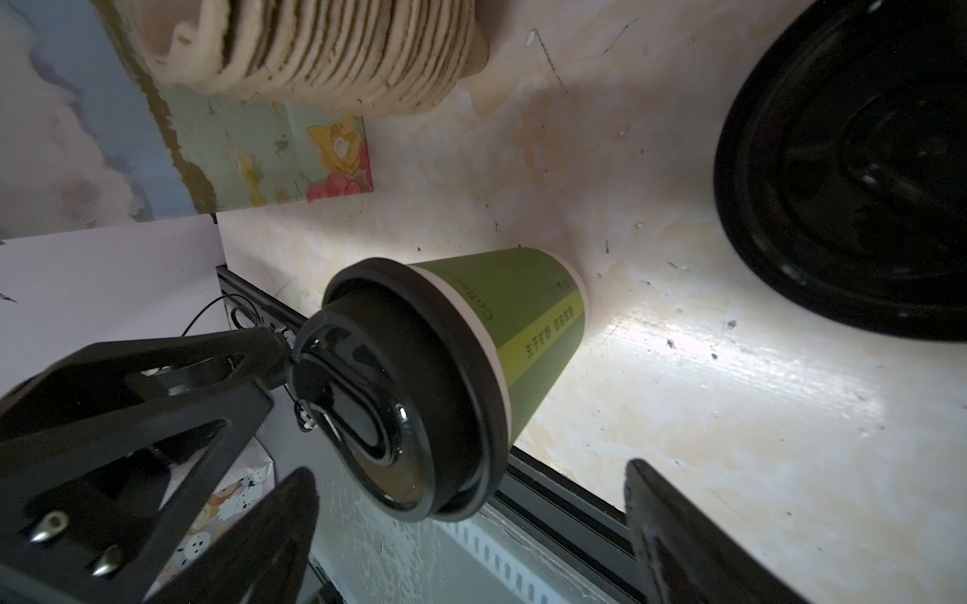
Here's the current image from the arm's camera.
* **required lateral move for the black lid seen at (394, 386):** left
* **forward end effector travel left to the black lid seen at (394, 386) (mm):** 13
* **wrist image vertical delta from the gripper's centerline to the black lid seen at (394, 386) (mm; use signs: + is up):** 21
